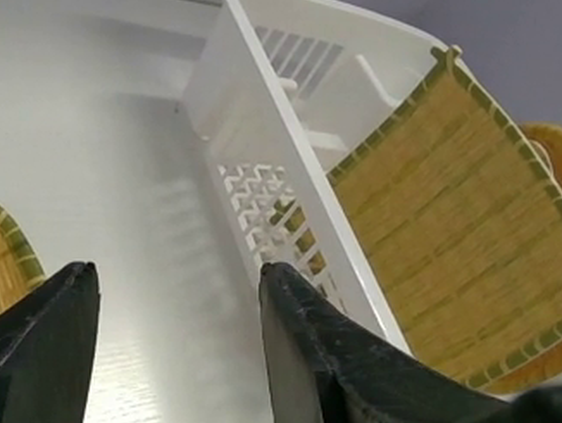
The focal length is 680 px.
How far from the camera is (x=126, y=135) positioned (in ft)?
1.976

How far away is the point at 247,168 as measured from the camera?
65.0cm

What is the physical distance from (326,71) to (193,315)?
33.0 cm

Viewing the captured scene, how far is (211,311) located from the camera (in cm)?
53.4

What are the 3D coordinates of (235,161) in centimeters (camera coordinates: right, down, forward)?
(-4.4, -4.7, 63.9)

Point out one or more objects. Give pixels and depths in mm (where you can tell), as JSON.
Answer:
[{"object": "rack", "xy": [250, 121]}, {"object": "square tan plate", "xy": [466, 225], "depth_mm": 469}]

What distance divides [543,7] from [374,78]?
36.1cm

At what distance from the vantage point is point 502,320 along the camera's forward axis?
44.8 cm

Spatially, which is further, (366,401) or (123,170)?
(123,170)

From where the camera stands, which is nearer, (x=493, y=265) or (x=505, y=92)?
(x=493, y=265)

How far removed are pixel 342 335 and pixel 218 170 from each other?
1.722 feet

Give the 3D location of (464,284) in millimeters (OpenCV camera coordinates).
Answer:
(120, 48, 464)

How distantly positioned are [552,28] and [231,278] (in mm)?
602

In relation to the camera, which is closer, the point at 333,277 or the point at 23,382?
the point at 23,382

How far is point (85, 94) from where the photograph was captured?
0.605 m

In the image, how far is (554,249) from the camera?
0.434 m

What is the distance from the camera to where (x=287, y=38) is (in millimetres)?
670

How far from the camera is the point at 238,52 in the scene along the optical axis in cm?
55.0
